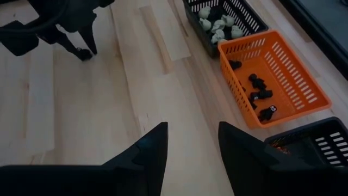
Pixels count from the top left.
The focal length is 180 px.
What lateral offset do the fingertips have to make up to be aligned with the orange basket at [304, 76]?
19.0 centimetres right

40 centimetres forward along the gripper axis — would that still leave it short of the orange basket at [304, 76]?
no

